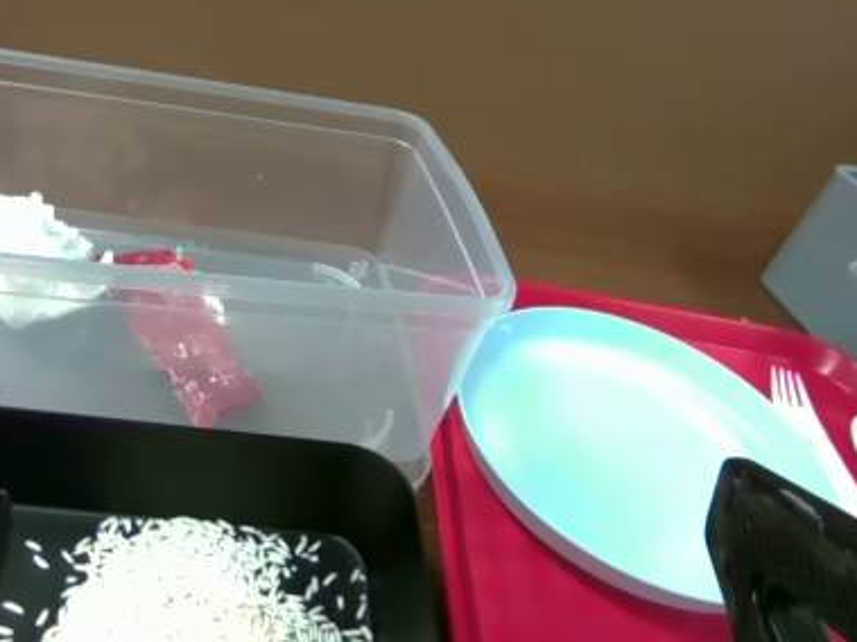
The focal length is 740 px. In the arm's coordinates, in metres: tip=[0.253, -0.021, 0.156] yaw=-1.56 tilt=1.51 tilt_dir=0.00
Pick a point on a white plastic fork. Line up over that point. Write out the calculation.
White plastic fork: at (788, 385)
Where the gripper would land: below the picture
Error right in the picture ≈ 0.297 m
Error up in the picture ≈ 0.270 m
Picture right, in the arm's axes = (cos(yaw), sin(yaw)) = (cos(-1.56), sin(-1.56)) = (0.011, -1.000)
Picture up, in the arm's axes = (-sin(yaw), cos(yaw)) = (1.000, 0.011)
Move = error right × picture right + error up × picture up = 0.297 × (0.011, -1.000) + 0.270 × (1.000, 0.011) = (0.273, -0.294) m
Target = tip + move = (0.253, -0.021) + (0.273, -0.294) = (0.526, -0.315) m
Distance to move = √(0.273² + (-0.294)²) = 0.401 m
Lined up before moving (within 0.02 m)? 0.401 ≥ 0.02, so no
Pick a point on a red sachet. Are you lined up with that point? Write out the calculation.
Red sachet: at (172, 322)
Where the gripper would land: below the picture
Error right in the picture ≈ -0.046 m
Error up in the picture ≈ 0.135 m
Picture right, in the arm's axes = (cos(yaw), sin(yaw)) = (cos(-1.56), sin(-1.56)) = (0.011, -1.000)
Picture up, in the arm's axes = (-sin(yaw), cos(yaw)) = (1.000, 0.011)
Move = error right × picture right + error up × picture up = -0.046 × (0.011, -1.000) + 0.135 × (1.000, 0.011) = (0.134, 0.047) m
Target = tip + move = (0.253, -0.021) + (0.134, 0.047) = (0.387, 0.026) m
Distance to move = √(0.134² + 0.047²) = 0.142 m
Lined up (within 0.02 m)? 0.142 ≥ 0.02, so no
